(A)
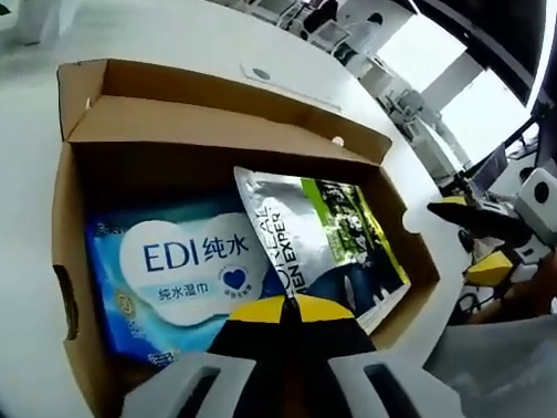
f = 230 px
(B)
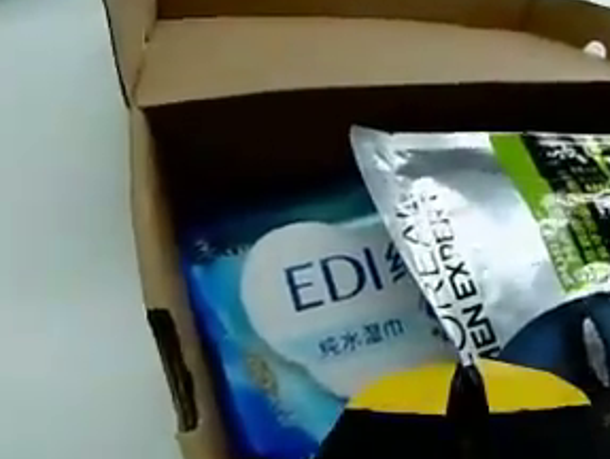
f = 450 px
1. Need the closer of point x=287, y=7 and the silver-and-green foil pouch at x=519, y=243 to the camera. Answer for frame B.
the silver-and-green foil pouch at x=519, y=243
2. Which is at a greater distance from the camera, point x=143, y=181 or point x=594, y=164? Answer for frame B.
point x=594, y=164
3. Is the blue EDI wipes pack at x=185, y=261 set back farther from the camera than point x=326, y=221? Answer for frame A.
no
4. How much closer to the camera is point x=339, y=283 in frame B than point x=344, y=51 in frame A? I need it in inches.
107.3 inches
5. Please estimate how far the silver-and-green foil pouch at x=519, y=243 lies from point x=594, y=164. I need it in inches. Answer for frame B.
about 2.6 inches
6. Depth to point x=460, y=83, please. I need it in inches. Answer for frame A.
about 127.2 inches
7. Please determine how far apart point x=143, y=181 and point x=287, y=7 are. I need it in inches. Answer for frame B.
about 7.7 inches
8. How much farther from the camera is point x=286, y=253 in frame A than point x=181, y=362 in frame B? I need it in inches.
1.2 inches
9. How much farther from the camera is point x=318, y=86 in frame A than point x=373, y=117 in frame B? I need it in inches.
16.1 inches
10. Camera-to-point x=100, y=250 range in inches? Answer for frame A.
about 4.5 inches
